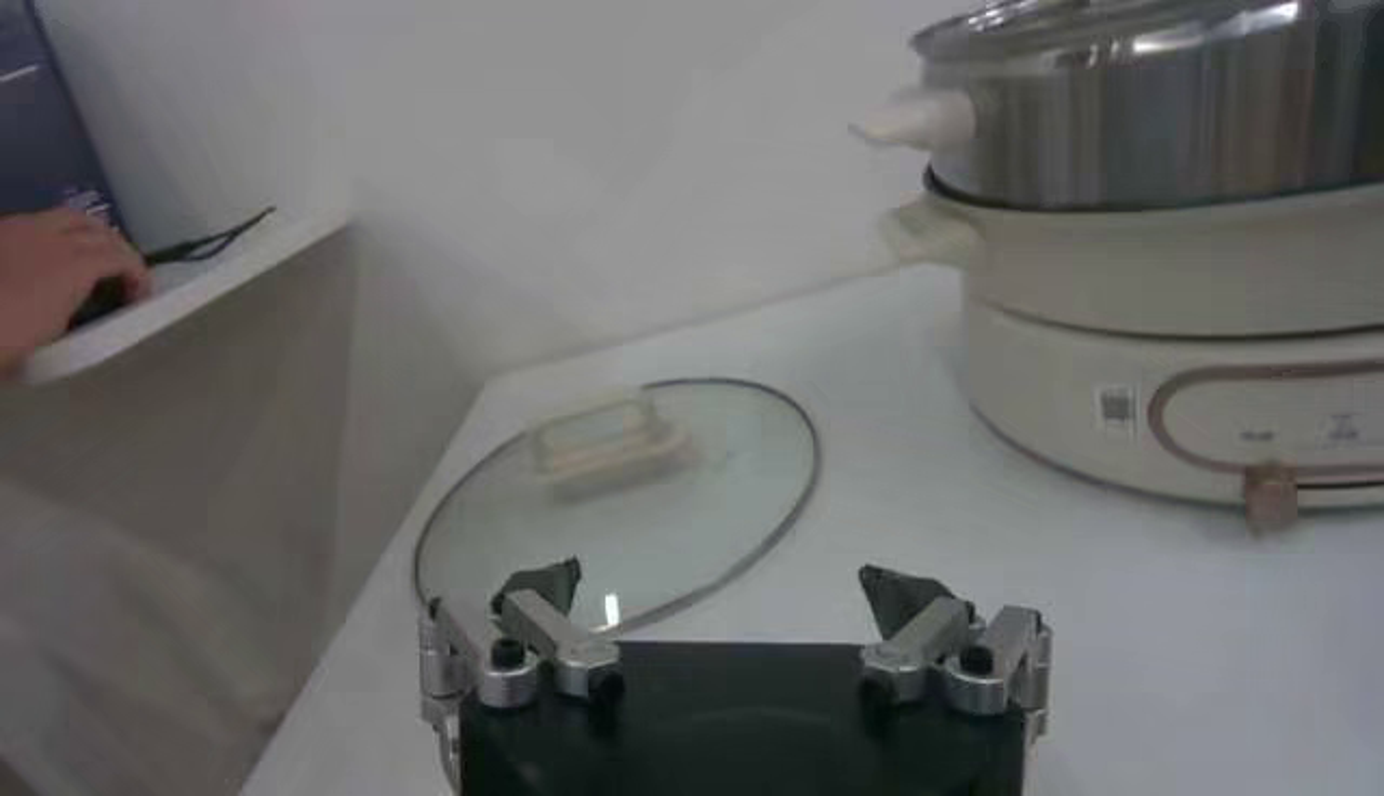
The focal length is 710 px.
The actual length of the lid at (656,487) is close to 273 millimeters.
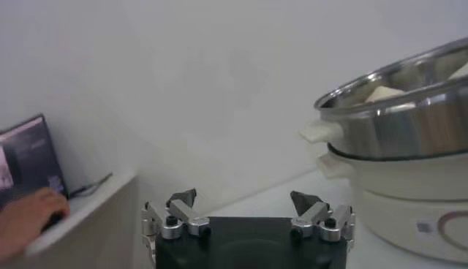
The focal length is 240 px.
The actual length of the handle at (320,131) is close to 65 millimeters.
